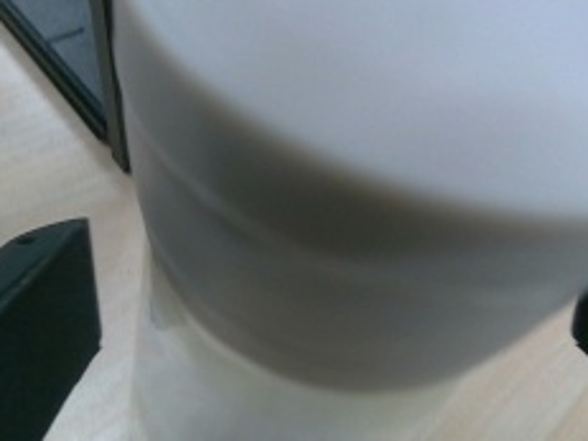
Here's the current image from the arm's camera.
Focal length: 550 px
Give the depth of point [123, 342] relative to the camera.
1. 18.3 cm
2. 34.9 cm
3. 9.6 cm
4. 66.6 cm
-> 1. 18.3 cm
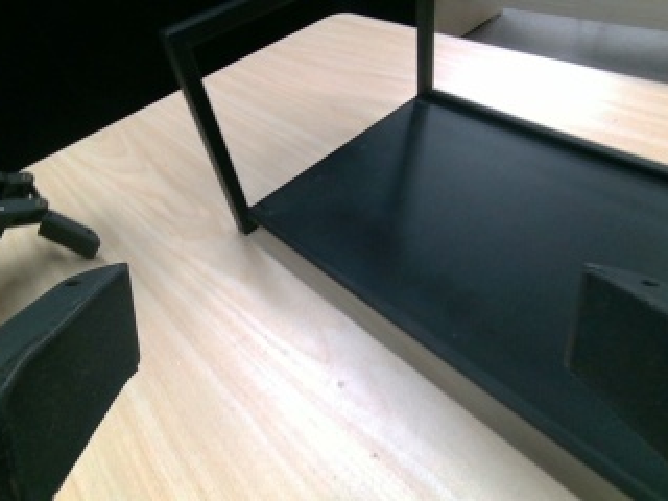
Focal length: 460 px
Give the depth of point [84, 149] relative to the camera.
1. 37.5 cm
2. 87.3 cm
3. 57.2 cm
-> 1. 37.5 cm
